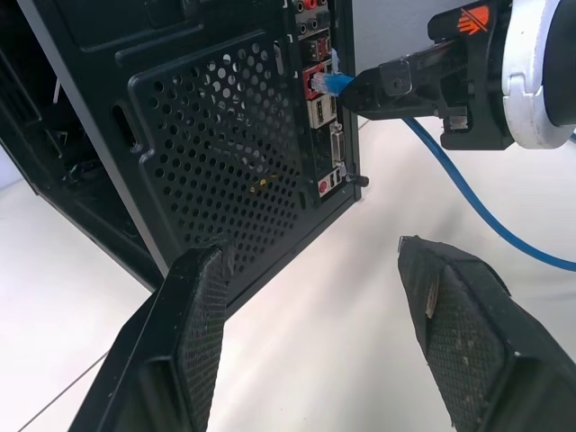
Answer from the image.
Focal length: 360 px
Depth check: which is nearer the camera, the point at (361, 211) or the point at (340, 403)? the point at (340, 403)
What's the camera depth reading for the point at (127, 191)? 17.2 centimeters
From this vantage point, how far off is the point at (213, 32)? 18.2 centimeters
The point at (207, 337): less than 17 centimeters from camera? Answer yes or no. yes
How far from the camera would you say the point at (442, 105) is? 16.0 centimeters
